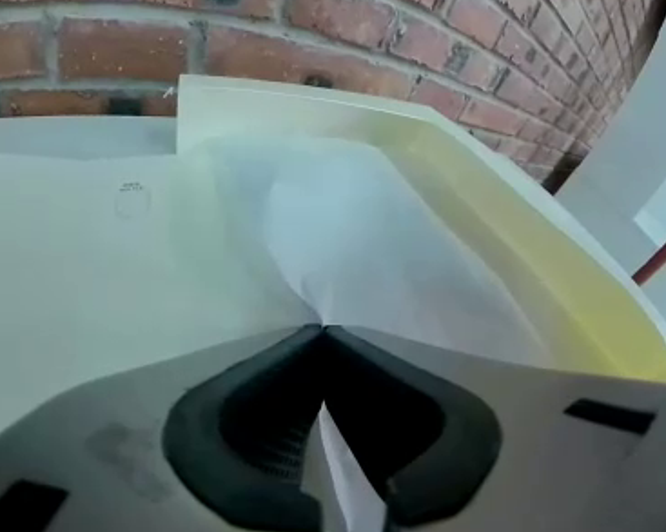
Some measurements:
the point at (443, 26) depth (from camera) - 218 millimetres
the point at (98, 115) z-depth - 160 millimetres
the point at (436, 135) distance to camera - 192 millimetres
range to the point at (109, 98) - 154 millimetres
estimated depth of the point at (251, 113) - 147 millimetres
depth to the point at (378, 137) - 199 millimetres
